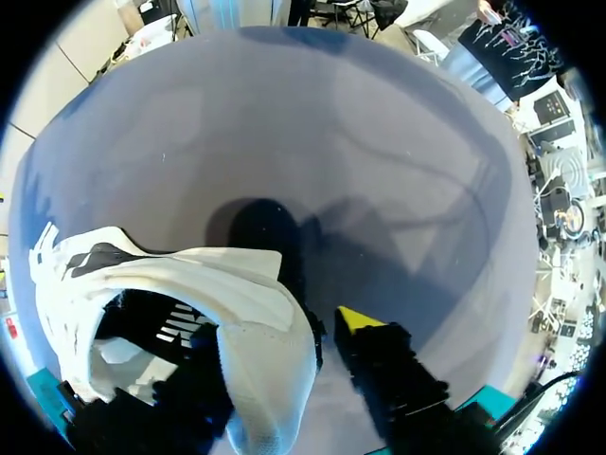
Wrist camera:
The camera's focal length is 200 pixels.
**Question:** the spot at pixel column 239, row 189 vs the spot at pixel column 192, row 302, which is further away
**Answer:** The spot at pixel column 239, row 189 is the farther one.

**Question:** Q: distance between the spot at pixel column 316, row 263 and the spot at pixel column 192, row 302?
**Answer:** About 10.0 centimetres apart.

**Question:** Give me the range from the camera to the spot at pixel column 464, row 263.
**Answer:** Roughly 17.7 centimetres from the viewpoint.

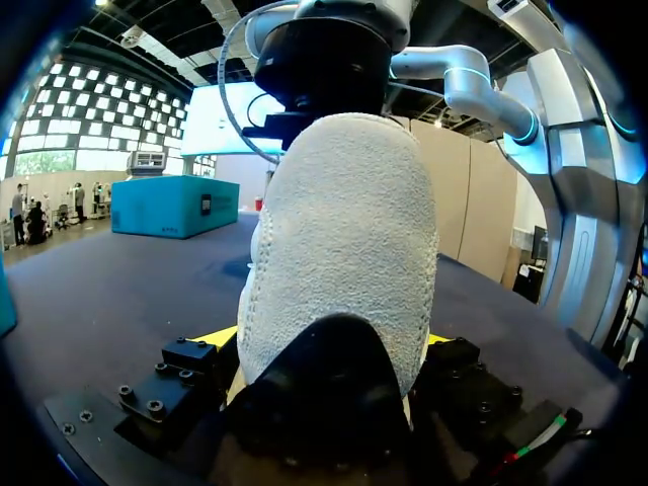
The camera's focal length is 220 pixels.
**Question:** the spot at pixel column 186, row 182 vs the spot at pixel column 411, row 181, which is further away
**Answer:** The spot at pixel column 186, row 182 is the farther one.

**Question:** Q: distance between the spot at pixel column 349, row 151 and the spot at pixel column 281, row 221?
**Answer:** About 3.5 centimetres apart.

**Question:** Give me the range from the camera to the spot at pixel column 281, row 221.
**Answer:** Roughly 7.3 centimetres from the viewpoint.

